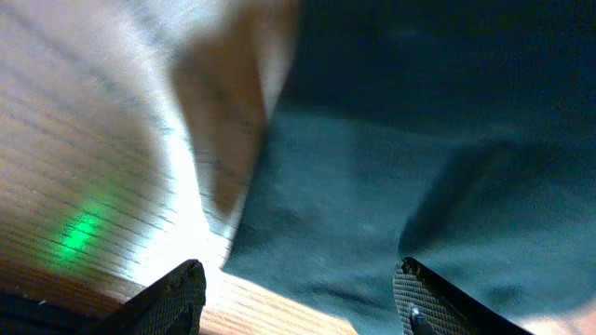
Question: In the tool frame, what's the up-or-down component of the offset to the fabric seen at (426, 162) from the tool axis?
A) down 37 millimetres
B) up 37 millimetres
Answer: B)

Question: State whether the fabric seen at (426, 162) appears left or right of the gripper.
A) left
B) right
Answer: B)

